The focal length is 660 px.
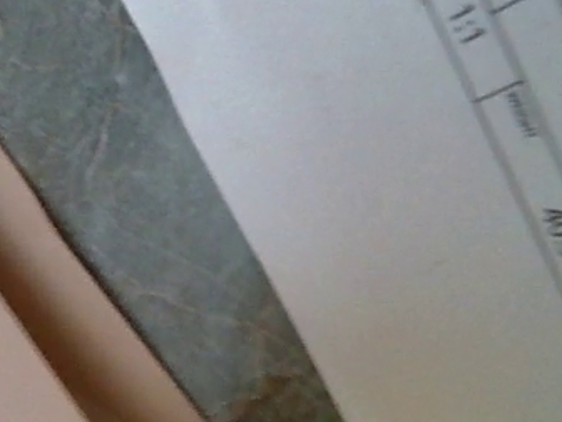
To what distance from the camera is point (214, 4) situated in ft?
0.230

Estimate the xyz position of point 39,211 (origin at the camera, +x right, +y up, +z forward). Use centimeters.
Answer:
(-3.5, 0.0, 9.2)

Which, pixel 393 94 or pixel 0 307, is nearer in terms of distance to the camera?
pixel 393 94

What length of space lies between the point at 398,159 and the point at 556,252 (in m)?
0.017

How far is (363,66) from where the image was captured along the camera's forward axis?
6.6cm

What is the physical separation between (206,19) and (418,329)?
0.135 feet

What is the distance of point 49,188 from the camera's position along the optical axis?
0.090 meters

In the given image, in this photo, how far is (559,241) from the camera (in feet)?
0.208

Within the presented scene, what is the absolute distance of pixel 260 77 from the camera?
7.1 centimetres

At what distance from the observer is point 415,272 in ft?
0.233

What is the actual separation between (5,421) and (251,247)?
6.2 centimetres

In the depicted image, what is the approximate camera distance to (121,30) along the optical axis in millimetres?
77

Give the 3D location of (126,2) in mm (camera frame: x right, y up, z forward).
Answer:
(-18, 24, 75)

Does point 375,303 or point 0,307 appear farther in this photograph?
point 0,307

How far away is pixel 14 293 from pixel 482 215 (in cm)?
7.1

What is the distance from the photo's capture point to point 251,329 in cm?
8.4

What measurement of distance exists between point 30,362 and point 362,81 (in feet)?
0.231

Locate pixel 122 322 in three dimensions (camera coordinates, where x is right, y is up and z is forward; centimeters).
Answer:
(-2.3, -1.6, 9.2)

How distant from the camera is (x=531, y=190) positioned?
0.206 ft
